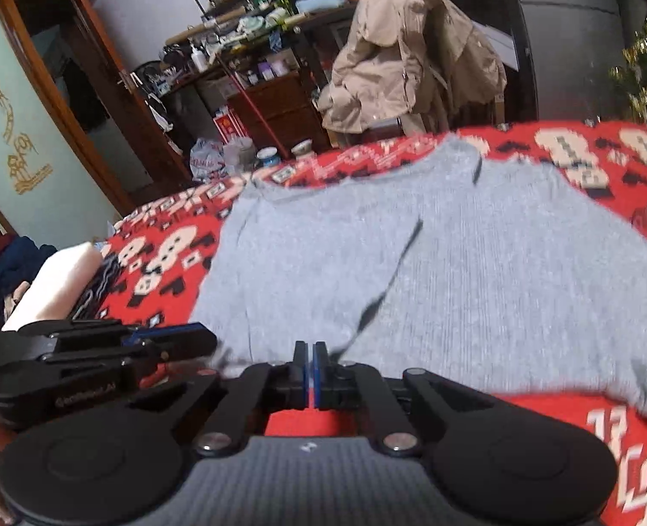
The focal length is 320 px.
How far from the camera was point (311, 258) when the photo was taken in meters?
0.26

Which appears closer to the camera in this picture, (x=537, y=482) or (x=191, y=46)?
(x=537, y=482)

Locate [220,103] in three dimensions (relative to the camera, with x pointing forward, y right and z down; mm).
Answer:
(2081, -755, -1196)

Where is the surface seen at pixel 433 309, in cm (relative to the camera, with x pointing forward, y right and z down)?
(18.7, 6.9, 2.9)

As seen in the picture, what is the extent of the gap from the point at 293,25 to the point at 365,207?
1.32 m

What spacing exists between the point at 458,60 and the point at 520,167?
2.317ft

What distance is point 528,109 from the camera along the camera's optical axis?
42.68 inches

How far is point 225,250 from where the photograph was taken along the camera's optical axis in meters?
0.31

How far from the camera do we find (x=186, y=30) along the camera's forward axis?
1.63 metres

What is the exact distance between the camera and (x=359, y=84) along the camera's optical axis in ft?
2.65

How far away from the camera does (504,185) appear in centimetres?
23.8

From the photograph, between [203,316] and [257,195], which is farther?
[257,195]

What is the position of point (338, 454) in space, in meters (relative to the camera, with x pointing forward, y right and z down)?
(0.051, 0.003, 0.035)

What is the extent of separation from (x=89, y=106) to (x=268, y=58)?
209.3 cm

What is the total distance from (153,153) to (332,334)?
273.6cm

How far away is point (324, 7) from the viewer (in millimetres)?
1033

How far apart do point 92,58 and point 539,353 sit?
3247mm

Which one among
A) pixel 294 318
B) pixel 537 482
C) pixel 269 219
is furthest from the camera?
pixel 269 219

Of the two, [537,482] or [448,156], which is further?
[448,156]

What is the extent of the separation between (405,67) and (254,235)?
658 millimetres

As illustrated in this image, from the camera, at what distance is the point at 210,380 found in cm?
7.9

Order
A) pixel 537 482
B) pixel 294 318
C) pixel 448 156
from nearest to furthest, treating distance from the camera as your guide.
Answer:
pixel 537 482
pixel 294 318
pixel 448 156

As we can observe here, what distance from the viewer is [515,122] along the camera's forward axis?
1222 millimetres
